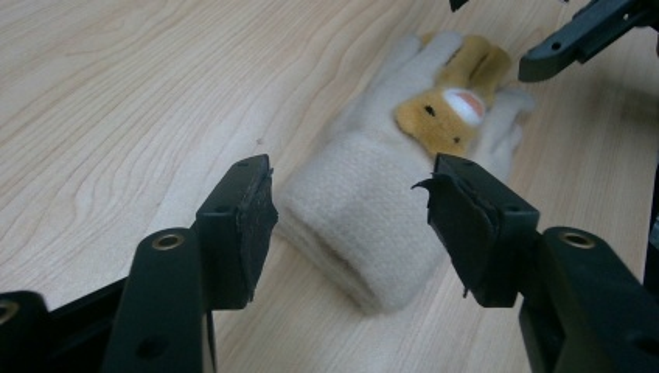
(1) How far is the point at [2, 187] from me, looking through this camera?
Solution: approximately 15.6cm
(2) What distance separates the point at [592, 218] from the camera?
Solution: approximately 21.5cm
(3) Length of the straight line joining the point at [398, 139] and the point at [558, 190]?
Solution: approximately 13.6cm
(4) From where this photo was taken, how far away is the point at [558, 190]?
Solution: approximately 21.9cm
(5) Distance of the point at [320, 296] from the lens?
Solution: approximately 16.2cm
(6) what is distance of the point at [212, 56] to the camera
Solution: approximately 21.3cm
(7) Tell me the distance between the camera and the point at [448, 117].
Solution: approximately 15.6cm
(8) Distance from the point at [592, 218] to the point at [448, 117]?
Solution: approximately 13.9cm
